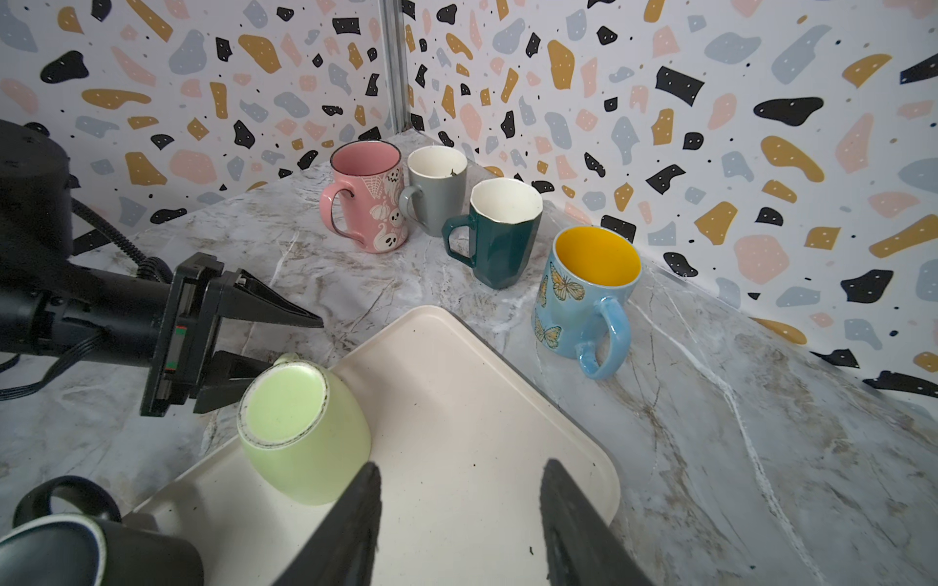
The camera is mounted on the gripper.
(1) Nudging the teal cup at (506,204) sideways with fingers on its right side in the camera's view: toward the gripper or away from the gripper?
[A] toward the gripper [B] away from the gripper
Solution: A
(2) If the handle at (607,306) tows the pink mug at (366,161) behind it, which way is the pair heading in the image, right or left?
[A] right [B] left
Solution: A
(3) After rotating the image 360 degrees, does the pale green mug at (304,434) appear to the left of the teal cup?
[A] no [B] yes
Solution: B
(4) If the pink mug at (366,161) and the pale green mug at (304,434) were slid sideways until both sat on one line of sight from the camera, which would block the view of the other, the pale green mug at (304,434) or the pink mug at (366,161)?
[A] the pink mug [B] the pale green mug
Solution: B
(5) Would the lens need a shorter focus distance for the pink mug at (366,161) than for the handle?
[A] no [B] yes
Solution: A
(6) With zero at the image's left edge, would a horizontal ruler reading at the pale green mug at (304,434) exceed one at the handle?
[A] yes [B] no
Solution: B
